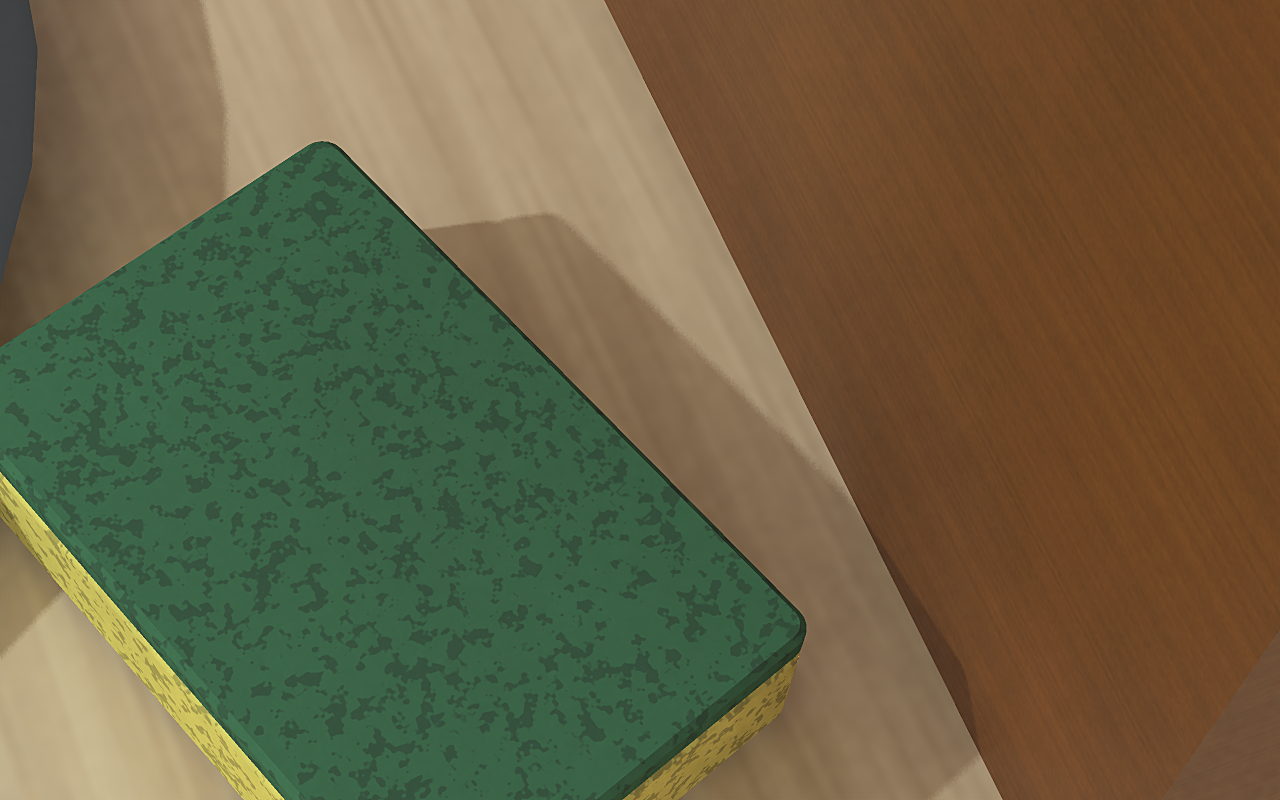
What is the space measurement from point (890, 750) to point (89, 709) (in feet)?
0.37

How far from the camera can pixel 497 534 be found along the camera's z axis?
34.5 centimetres

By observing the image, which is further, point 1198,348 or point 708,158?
point 708,158

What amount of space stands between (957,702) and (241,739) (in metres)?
0.10

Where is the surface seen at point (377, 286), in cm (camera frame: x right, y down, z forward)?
(-3.7, -1.6, 36.3)

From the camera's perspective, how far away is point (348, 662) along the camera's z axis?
334 mm

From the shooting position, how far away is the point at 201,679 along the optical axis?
13.04 inches

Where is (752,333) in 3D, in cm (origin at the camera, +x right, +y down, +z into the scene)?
(1.7, -1.0, 39.6)

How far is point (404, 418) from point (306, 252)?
0.03 m

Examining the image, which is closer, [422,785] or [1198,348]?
[1198,348]

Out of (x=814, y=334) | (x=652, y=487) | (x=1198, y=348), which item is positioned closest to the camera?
(x=1198, y=348)

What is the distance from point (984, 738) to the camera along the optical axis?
361mm

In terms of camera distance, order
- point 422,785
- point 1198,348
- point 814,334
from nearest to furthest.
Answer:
point 1198,348, point 422,785, point 814,334

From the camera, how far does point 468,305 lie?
362 mm

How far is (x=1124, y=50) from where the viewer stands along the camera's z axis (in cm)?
25.9

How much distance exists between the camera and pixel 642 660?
1.106 feet

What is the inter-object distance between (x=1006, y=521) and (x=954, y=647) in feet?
0.12

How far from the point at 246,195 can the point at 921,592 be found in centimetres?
11.2

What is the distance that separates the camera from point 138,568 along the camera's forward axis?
1.110 feet

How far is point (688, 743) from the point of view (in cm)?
33.6

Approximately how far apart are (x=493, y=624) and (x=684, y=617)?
2.5 centimetres

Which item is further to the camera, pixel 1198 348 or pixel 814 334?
pixel 814 334

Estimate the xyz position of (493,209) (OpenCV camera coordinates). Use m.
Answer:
(-0.023, -0.030, 0.404)
